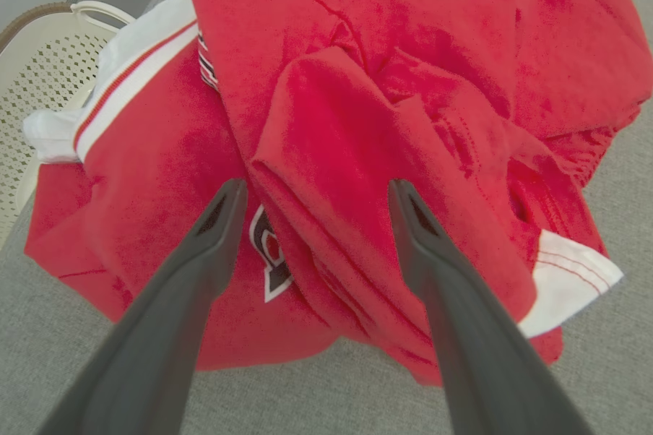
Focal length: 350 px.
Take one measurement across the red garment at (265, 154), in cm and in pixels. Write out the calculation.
True size ≈ 28.1 cm
Endpoints: (38, 154), (604, 154)
Size in pixels = 604 - 38 = 566 px
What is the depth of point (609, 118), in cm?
16.0
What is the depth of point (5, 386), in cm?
16.5
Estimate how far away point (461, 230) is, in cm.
11.9
